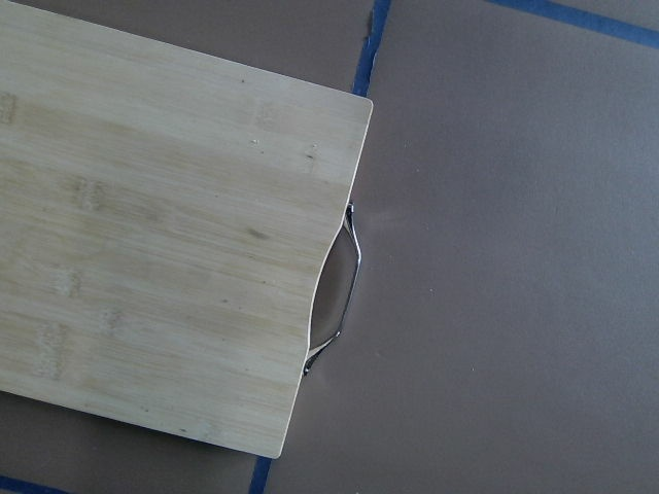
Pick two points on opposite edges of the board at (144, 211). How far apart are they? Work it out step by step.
True span ≈ 24.1 cm
Edges: (91, 413), (187, 51)
Span in pixels = √((187 − 91)² + (413 − 51)²) = 375 px
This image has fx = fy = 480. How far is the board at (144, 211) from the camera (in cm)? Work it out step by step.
Depth = focal length × true span ÷ span in pixels = 480 × 24.1 ÷ 375 = 30.8 cm
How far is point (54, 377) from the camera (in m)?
0.308
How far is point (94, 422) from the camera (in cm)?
32.1
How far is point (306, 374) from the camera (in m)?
0.322
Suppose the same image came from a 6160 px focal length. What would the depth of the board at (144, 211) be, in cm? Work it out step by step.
Depth = focal length × true span ÷ span in pixels = 6160 × 24.1 ÷ 375 = 395.9 cm
